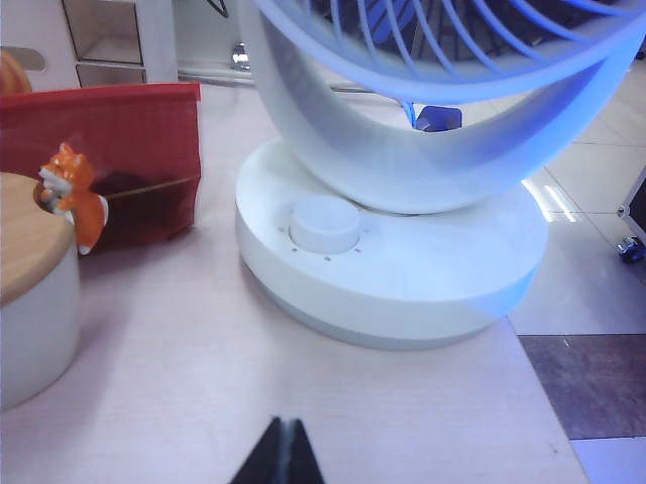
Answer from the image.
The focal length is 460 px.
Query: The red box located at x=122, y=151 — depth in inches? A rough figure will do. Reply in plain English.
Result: It's 11 in away.
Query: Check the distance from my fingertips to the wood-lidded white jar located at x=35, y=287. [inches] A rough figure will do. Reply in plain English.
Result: It measures 6 in.
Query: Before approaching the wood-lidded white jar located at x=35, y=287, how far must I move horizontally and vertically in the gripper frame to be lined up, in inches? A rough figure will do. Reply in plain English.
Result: Move 4 in left and 1 in down.
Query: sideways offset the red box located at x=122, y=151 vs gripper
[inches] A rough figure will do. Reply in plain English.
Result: 5 in left or so.
